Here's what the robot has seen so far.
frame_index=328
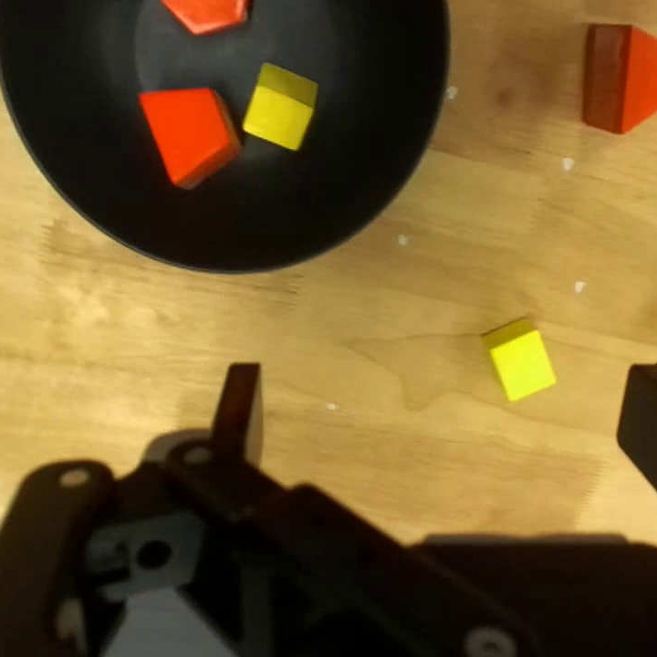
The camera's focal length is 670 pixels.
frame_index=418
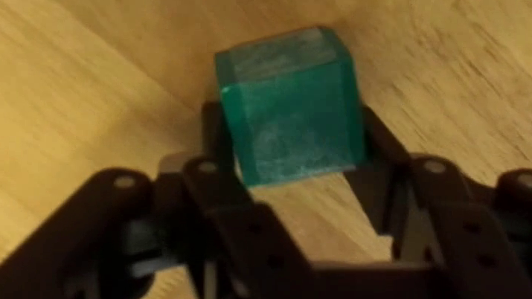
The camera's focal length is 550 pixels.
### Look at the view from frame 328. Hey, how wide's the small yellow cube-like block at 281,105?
28 millimetres.

